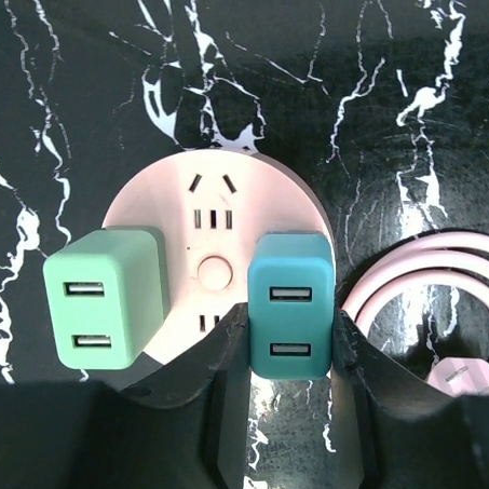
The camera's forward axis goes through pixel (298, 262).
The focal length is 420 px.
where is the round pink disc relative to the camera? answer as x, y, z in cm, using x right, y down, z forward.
(-3.1, -3.0, 15.8)
